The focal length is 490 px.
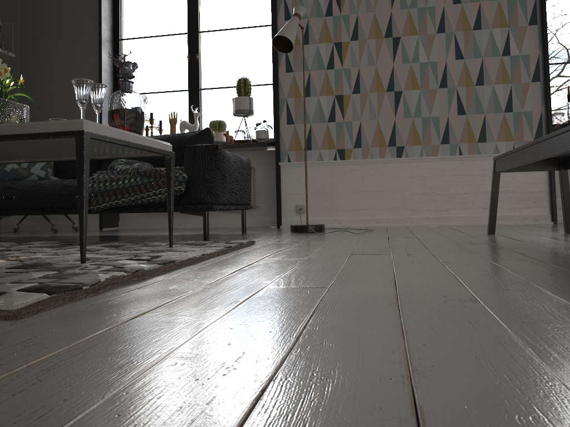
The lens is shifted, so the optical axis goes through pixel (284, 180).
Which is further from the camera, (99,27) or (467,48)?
(99,27)

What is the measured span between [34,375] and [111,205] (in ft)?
7.95

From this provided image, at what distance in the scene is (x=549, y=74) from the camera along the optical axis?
410cm

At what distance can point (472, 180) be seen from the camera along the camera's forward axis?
4202mm

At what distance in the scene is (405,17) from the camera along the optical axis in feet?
14.4

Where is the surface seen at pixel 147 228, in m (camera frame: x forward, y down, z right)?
(5.05, 0.50, -1.41)

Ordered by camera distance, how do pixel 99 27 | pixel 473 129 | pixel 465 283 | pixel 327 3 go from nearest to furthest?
pixel 465 283 → pixel 473 129 → pixel 327 3 → pixel 99 27

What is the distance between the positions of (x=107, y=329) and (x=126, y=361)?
192 millimetres

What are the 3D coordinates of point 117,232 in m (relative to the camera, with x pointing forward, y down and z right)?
(4.26, 0.46, -1.45)

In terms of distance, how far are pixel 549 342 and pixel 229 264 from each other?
1142 mm

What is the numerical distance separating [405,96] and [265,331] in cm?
386

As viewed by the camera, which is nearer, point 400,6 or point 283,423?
point 283,423

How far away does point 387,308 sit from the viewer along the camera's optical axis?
0.94m

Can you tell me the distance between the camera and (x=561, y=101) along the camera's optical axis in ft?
107

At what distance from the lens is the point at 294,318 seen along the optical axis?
86 centimetres

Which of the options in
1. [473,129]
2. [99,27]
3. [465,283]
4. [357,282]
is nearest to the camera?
[465,283]

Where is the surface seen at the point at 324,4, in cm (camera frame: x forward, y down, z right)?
(453, -162, 36)

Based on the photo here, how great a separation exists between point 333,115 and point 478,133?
1259mm

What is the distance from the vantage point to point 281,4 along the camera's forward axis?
4.61 metres

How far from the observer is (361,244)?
2432 mm

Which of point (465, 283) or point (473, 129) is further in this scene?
point (473, 129)

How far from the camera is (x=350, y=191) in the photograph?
4400mm

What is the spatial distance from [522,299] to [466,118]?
3532 millimetres
